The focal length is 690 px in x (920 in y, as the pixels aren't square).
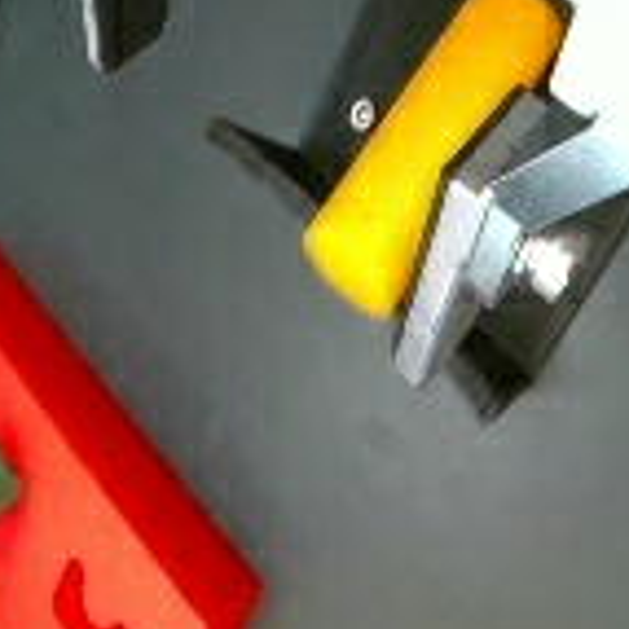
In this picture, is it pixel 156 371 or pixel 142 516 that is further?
pixel 156 371

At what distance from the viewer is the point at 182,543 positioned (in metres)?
0.31

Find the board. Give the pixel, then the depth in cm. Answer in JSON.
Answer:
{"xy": [85, 556], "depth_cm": 30.1}

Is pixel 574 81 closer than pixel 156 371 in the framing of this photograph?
Yes

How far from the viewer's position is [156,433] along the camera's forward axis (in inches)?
13.57

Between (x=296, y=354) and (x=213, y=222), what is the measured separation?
0.06 metres

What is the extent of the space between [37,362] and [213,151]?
0.395 feet

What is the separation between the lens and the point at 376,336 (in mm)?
298

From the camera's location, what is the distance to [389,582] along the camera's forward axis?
0.30 m

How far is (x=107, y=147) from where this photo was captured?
1.163 feet

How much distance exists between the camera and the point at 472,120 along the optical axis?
0.23 m

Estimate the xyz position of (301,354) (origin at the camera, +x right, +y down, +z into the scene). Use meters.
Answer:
(-0.007, 0.013, 0.312)

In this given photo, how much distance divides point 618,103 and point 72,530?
27.5 cm

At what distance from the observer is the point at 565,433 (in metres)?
0.27

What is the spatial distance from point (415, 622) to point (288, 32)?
0.652 feet

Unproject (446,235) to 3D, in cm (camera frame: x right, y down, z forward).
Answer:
(2.1, -1.0, 11.4)

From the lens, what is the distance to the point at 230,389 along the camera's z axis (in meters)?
0.33

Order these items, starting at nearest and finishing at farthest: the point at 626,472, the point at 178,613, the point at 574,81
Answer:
the point at 574,81 < the point at 626,472 < the point at 178,613
